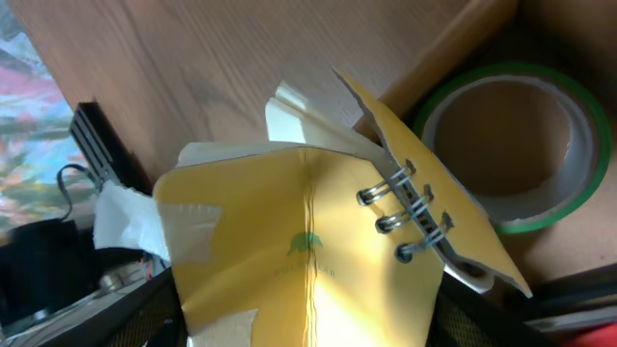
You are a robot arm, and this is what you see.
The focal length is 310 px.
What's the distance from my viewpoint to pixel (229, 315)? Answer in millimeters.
I'd say 89 millimeters.
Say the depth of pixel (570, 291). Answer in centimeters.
About 19.1 centimeters from the camera.
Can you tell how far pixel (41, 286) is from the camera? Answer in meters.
0.300 meters from the camera.
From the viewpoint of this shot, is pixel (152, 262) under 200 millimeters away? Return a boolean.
false
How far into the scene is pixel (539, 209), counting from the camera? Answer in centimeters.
About 16.9 centimeters from the camera.
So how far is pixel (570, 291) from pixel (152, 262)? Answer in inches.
About 16.2 inches.
